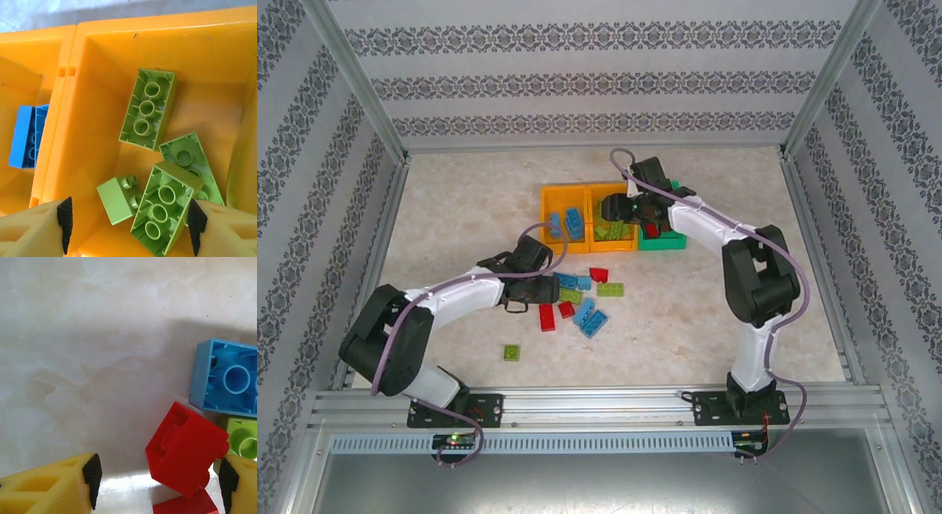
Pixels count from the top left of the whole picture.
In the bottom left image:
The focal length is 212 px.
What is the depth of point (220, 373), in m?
0.10
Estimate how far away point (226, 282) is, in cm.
11.3
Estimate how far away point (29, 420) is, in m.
0.10
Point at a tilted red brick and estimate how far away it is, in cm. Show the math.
Location: (185, 449)
Opposite edges: (164, 484), (205, 419)
Size in the image = √((205 - 164)² + (484 - 419)²) = 77 px
Real size ≈ 3.1 cm
Distance from the camera = focal length · real size / size in the image = 212 · 3.1 / 77 = 8.5 cm
